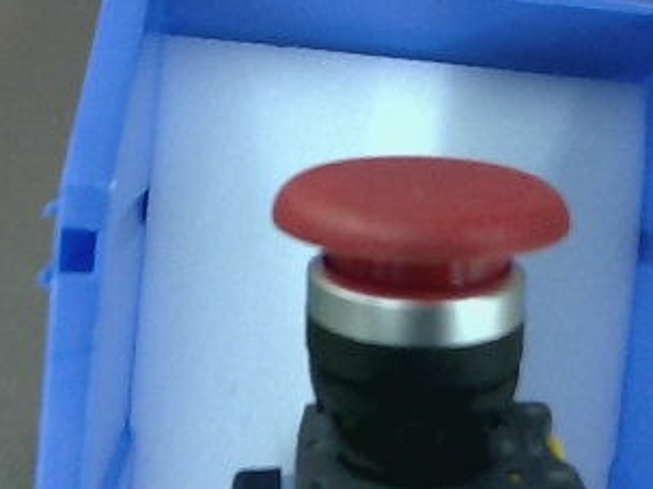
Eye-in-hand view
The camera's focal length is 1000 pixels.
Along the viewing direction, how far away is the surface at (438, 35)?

333 millimetres

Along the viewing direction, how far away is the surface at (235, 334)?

353 millimetres

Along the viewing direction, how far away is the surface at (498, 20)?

322 millimetres

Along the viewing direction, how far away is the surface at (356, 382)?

142 millimetres

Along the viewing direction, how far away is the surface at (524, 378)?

366 millimetres

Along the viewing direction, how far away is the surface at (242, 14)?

323 millimetres

